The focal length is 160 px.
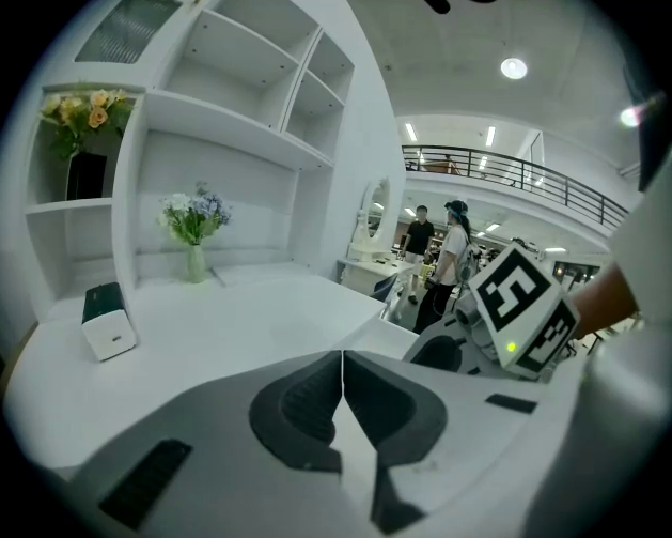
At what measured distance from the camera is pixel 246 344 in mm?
265

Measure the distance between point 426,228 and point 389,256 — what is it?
1301mm

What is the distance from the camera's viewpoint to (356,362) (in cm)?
9.1

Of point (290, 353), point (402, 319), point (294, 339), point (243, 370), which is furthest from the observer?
point (402, 319)

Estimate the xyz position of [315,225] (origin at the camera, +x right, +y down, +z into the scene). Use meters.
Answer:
(-0.097, -0.210, 0.750)

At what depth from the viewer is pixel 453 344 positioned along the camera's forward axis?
0.450ft

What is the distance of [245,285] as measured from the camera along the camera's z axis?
0.51m

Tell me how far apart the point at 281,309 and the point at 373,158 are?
150.3 centimetres

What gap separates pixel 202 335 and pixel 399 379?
35.6 cm

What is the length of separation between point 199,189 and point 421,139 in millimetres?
5711

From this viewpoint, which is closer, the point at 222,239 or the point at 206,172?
the point at 206,172

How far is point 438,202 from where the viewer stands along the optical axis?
12.179 ft

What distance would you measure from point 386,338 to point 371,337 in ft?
0.18

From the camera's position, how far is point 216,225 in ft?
1.40

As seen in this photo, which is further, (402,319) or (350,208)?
(402,319)

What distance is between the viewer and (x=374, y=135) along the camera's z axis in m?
1.19

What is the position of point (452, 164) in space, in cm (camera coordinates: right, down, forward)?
(293.5, -266.8, 310.0)

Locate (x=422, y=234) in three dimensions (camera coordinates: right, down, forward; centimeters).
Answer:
(150.2, -59.7, 256.0)

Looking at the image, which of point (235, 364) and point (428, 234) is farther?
point (428, 234)

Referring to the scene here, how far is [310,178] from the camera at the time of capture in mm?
734

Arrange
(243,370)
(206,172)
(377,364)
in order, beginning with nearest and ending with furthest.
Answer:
(377,364), (243,370), (206,172)

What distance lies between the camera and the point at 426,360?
159mm

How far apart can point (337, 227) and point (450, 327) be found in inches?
43.78
